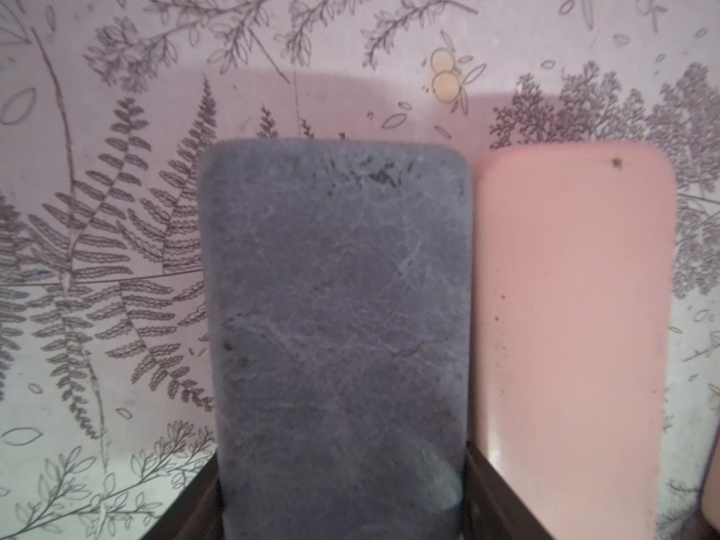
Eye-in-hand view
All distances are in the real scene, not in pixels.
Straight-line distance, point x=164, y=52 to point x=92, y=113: three centimetres.
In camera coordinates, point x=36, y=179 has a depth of nine centimetres.
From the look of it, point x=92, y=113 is nine centimetres from the camera.
